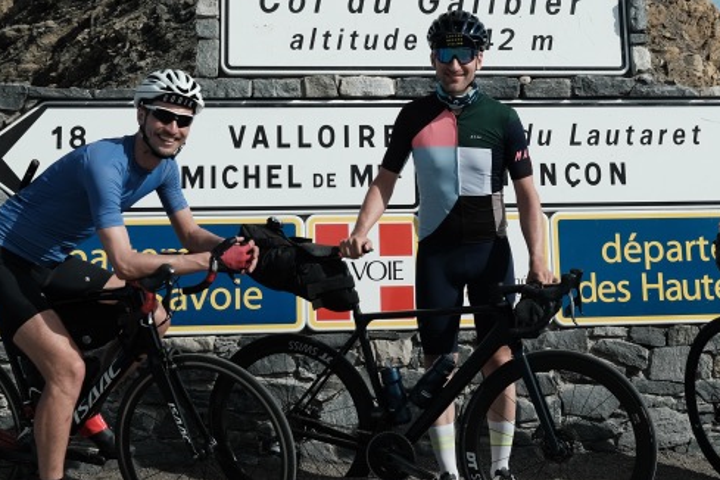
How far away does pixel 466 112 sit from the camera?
15.7 ft

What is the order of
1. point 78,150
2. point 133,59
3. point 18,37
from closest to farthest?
point 78,150 < point 133,59 < point 18,37

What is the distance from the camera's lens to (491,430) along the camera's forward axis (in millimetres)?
4599

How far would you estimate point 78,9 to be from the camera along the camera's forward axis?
2020 centimetres

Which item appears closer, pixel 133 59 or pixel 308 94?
pixel 308 94

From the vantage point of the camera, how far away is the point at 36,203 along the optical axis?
4672 mm

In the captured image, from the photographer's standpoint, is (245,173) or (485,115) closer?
(485,115)

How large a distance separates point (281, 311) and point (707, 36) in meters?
16.6

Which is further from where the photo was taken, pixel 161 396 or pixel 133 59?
pixel 133 59

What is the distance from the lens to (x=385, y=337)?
242 inches

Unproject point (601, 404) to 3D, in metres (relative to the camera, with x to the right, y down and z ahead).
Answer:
(1.06, 0.72, 4.63)

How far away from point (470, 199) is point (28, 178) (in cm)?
271

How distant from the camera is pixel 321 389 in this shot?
4824 millimetres

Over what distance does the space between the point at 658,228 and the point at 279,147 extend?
2.30 meters

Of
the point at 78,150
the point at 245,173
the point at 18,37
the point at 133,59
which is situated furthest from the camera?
the point at 18,37

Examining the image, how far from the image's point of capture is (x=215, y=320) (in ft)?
20.4

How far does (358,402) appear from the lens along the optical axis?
475 cm

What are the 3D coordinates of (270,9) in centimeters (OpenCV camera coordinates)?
(-55, -143, 658)

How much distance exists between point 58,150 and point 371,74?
1.88 meters

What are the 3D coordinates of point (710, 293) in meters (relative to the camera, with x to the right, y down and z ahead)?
(2.08, 0.32, 6.14)

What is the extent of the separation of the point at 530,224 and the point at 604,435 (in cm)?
100

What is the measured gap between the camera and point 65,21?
19886 millimetres

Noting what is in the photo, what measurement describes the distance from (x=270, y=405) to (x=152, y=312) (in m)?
0.65
